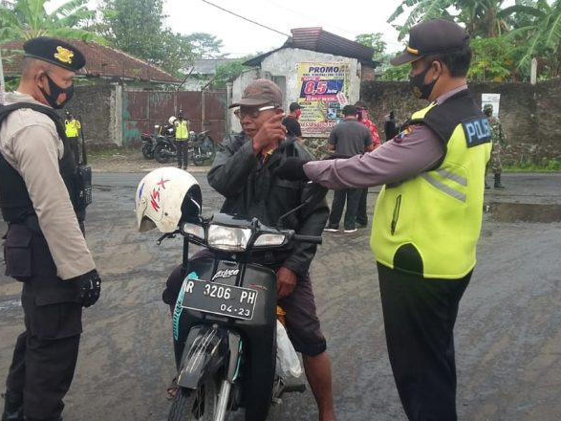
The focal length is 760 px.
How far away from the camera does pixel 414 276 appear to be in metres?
3.08

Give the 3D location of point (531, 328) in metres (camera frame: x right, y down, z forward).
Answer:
(1.89, 0.89, 5.72)

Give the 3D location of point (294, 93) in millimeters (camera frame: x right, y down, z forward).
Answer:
(380, -3091, 20168)

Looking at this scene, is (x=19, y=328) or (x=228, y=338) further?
(x=19, y=328)

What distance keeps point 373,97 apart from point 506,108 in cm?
349

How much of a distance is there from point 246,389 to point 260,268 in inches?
22.2

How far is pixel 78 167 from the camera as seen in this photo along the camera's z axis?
12.3 ft

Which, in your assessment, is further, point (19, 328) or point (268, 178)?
point (19, 328)

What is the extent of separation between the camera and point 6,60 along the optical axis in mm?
24302

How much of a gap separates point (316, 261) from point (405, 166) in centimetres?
520

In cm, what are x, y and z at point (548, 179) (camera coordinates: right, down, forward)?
(598, -69, 1696)

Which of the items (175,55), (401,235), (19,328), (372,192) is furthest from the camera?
(175,55)

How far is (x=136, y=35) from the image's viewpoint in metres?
37.4

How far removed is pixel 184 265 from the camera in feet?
12.1

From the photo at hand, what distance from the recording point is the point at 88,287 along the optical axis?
3385 millimetres

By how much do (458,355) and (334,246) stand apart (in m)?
3.97

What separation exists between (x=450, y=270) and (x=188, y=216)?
1.21 m

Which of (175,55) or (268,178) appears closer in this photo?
(268,178)

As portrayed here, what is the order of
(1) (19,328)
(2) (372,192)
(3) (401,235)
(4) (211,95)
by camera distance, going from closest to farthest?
(3) (401,235) < (1) (19,328) < (2) (372,192) < (4) (211,95)

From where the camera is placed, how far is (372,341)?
544 cm

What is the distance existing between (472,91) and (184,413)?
58.0ft

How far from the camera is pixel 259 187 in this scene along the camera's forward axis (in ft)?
12.6

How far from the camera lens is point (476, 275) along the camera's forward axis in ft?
24.5
